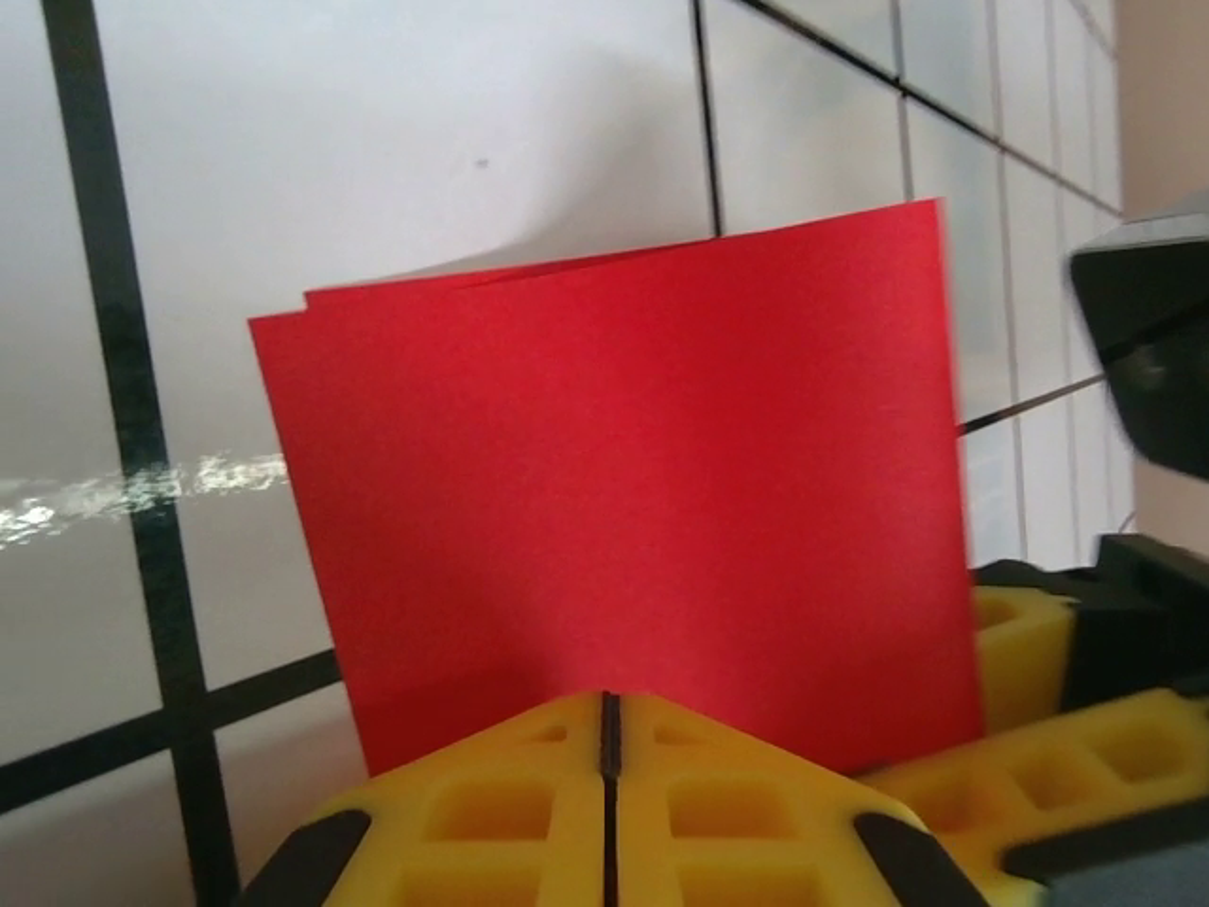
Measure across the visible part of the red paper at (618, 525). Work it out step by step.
Physical size: about 8.4 cm
Endpoints: (316, 571), (957, 475)
Apparent size = sqrt((957 - 316)^2 + (571 - 475)^2) = 648 px
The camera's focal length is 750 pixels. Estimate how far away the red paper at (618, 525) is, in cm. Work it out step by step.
Distance = focal length * physical size / apparent size = 750 * 8.4 / 648 = 9.7 cm
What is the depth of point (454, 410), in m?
0.089
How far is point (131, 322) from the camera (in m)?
0.068
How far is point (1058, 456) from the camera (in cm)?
34.3
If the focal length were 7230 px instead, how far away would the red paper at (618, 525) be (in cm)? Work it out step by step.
Distance = focal length * physical size / apparent size = 7230 * 8.4 / 648 = 93.7 cm
